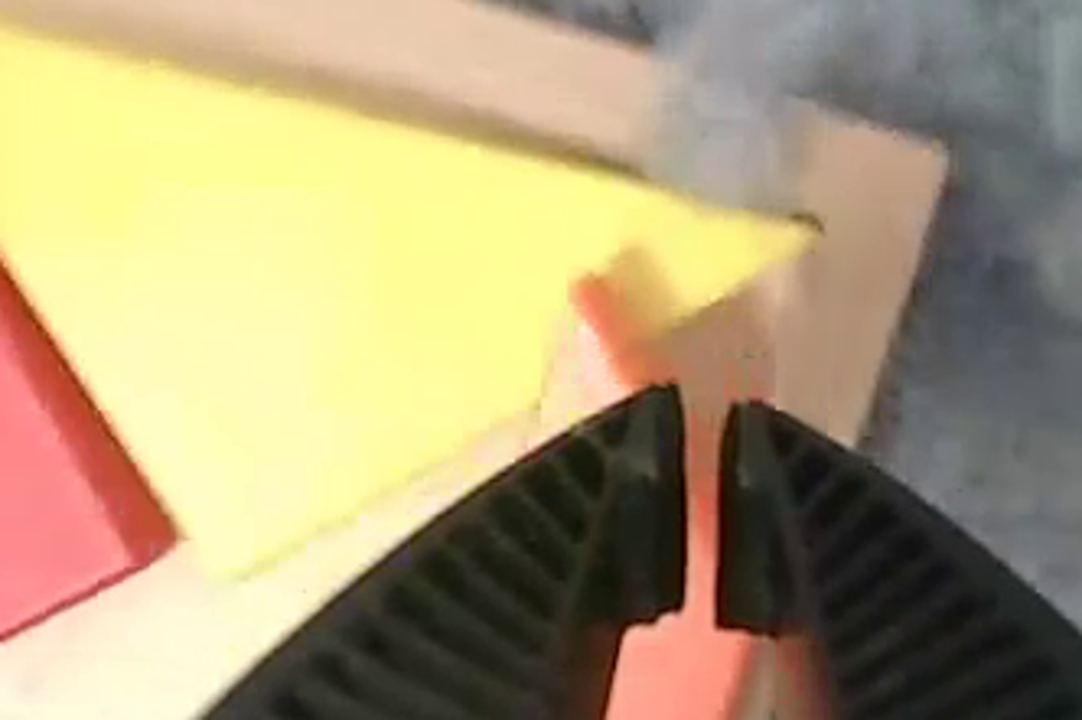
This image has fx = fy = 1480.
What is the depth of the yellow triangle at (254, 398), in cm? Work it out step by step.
True size: about 4.7 cm
Edge pixels: (214, 564), (327, 105)
Apparent size = sqrt((327 - 214)^2 + (564 - 105)^2) = 473 px
Distance from the camera = focal length * true size / apparent size = 1480 * 4.7 / 473 = 14.7 cm
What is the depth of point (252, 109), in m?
0.144
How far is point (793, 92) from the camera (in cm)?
15.1
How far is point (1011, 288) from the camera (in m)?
0.153
